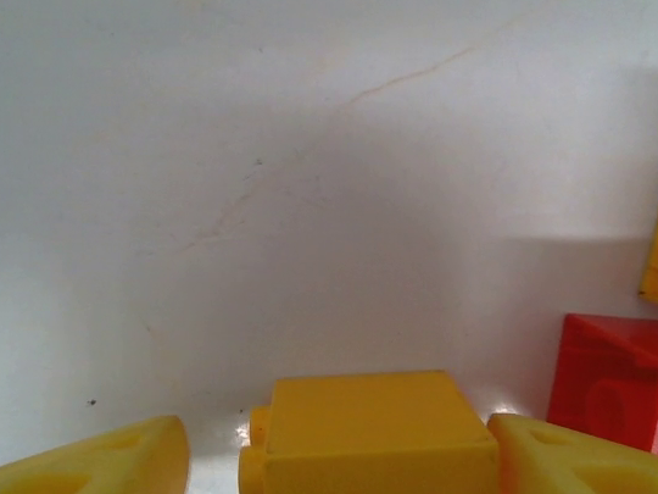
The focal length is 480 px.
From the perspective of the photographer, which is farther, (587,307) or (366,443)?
(587,307)

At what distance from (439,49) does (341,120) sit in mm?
24

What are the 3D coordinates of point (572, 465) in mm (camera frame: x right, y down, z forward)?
(35, 32, 69)

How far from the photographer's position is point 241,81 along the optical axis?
9.7 centimetres

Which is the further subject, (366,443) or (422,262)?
(422,262)

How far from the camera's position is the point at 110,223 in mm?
100

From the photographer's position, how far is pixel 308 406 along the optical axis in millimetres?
91

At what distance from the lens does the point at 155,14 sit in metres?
0.095

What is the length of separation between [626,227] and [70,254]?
0.120m

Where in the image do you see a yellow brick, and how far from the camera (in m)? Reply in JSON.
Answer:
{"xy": [374, 458], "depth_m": 0.074}

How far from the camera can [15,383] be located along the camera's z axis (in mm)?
103

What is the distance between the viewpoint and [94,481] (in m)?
0.066

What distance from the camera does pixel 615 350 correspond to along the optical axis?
0.092 m

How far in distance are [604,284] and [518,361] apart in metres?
0.026

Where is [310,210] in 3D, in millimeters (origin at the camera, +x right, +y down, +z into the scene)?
(-4, -8, 101)

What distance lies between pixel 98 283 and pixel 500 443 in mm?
85

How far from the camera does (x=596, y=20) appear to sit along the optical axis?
0.099 meters
